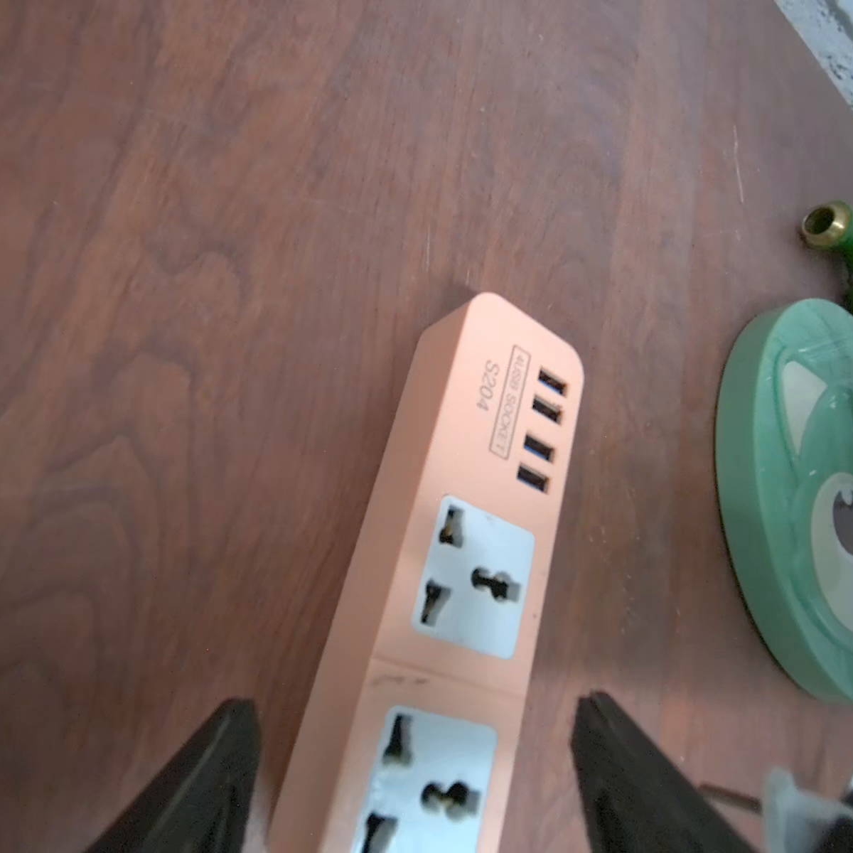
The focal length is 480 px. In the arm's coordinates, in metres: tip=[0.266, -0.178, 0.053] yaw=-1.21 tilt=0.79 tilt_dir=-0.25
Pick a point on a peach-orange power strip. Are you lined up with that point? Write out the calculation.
Peach-orange power strip: at (455, 518)
Going straight down, the gripper lands at: (386, 681)
Error right in the image ≈ 0.020 m
Error up in the image ≈ 0.034 m
Image right, in the arm's axes = (cos(yaw), sin(yaw)) = (cos(-1.21), sin(-1.21)) = (0.353, -0.936)
Image up, in the arm's axes = (-sin(yaw), cos(yaw)) = (0.936, 0.353)
Move = error right * image right + error up * image up = 0.020 * (0.353, -0.936) + 0.034 * (0.936, 0.353) = (0.039, -0.007) m
New position = tip + move = (0.266, -0.178) + (0.039, -0.007) = (0.305, -0.185) m
Distance to move = sqrt(0.039^2 + (-0.007)^2) = 0.040 m
Lined up (within 0.02 m)? 0.040 >= 0.02, so no
